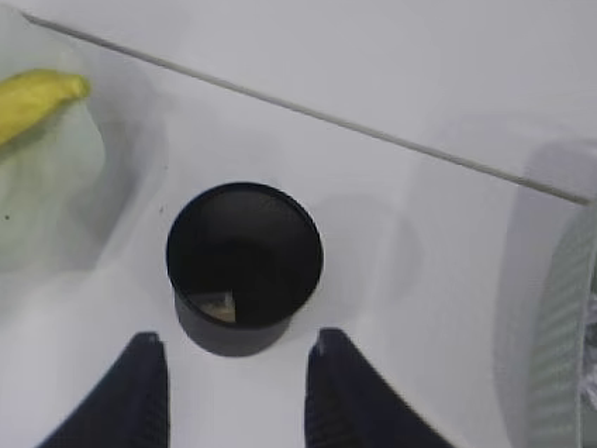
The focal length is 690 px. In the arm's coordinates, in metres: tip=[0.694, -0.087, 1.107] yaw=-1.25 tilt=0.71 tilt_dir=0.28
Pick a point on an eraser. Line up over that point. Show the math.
Eraser: pixel (225, 306)
Where the gripper would land: (208, 389)
Error right in the picture ~ 0.011 m
Error up in the picture ~ 0.049 m
Picture right, in the arm's axes = (cos(yaw), sin(yaw)) = (cos(-1.25), sin(-1.25)) = (0.315, -0.949)
Picture up, in the arm's axes = (-sin(yaw), cos(yaw)) = (0.949, 0.315)
Move = error right * picture right + error up * picture up = 0.011 * (0.315, -0.949) + 0.049 * (0.949, 0.315) = (0.050, 0.005) m
New position = tip + move = (0.694, -0.087) + (0.050, 0.005) = (0.744, -0.082) m
Length of the move = sqrt(0.050**2 + 0.005**2) = 0.050 m
Lined up before the move (within 0.02 m)? 0.050 >= 0.02, so no
